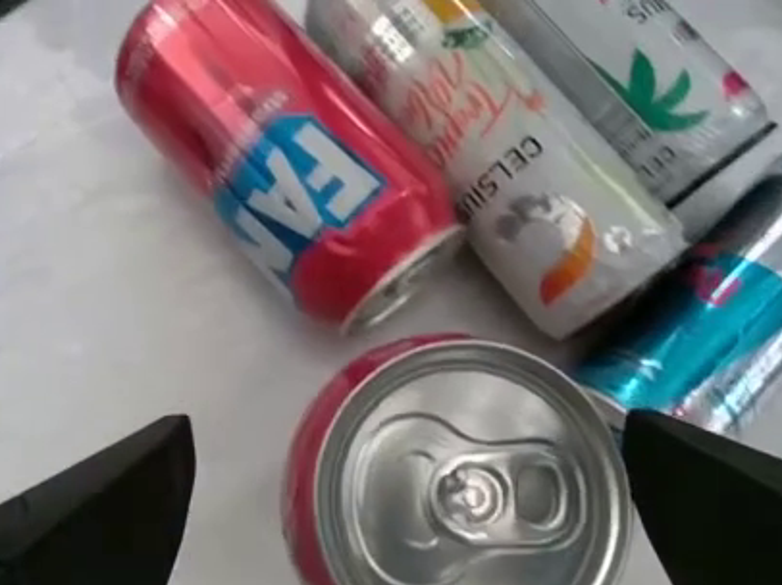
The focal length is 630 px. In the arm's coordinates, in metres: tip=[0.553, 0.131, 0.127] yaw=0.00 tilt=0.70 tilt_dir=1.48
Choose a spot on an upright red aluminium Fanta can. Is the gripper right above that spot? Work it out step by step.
Upright red aluminium Fanta can: pixel (461, 505)
Where the gripper would land: (406, 453)
Gap right in the image ≈ 0.010 m
Gap up in the image ≈ -0.008 m
Image right, in the arm's axes = (cos(yaw), sin(yaw)) = (cos(0.00), sin(0.00)) = (1.000, 0.000)
Image up, in the arm's axes = (-sin(yaw), cos(yaw)) = (0.000, 1.000)
Move = gap right * image right + gap up * image up = 0.010 * (1.000, 0.000) + (-0.008) * (0.000, 1.000) = (0.010, -0.008) m
New position = tip + move = (0.553, 0.131) + (0.010, -0.008) = (0.563, 0.123) m
Length of the move = sqrt(0.010^2 + (-0.008)^2) = 0.013 m
Lined up (within 0.02 m)? 0.013 < 0.02, so yes
